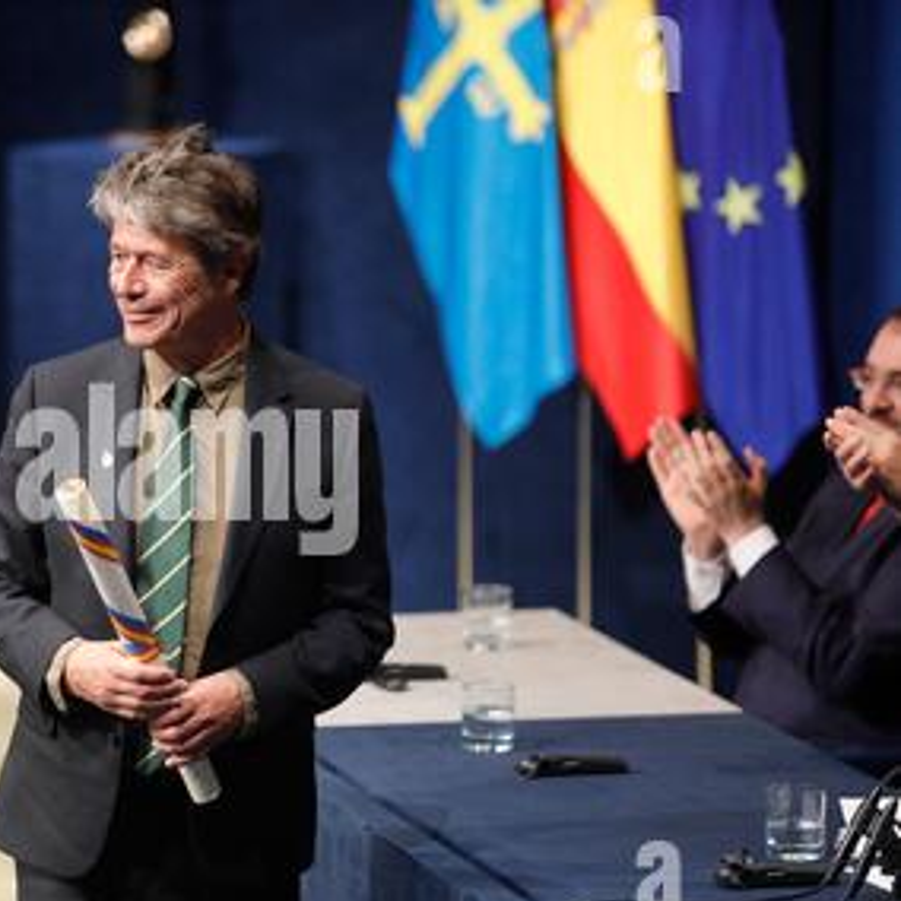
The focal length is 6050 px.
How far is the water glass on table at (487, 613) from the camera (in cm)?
1154.7
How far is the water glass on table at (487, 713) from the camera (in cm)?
941.4
